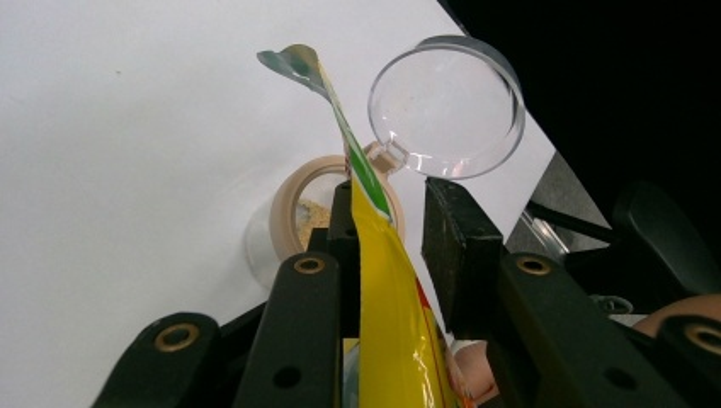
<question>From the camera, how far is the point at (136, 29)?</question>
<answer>270 mm</answer>
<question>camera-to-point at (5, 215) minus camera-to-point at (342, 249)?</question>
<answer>126 mm</answer>
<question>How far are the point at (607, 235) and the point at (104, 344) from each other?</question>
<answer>1440 mm</answer>
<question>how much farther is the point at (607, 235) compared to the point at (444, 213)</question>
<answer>1163 mm</answer>
